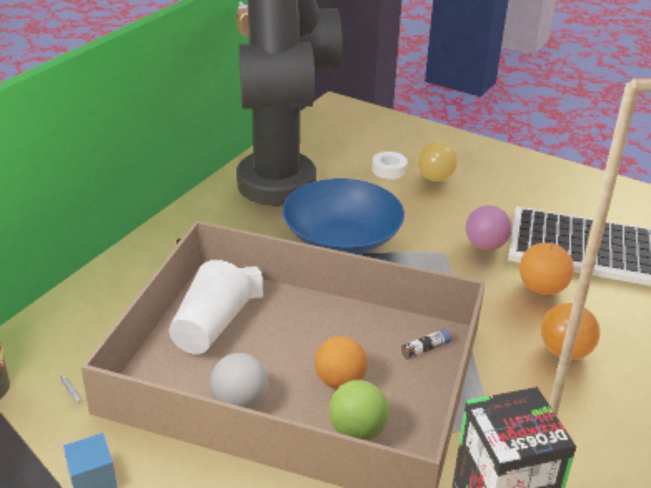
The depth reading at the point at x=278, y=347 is 108 centimeters.
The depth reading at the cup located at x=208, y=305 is 104 centimeters.
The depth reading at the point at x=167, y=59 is 140 centimeters.
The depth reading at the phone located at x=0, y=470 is 91 centimeters.
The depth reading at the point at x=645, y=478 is 94 centimeters.
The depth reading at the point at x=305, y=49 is 124 centimeters.
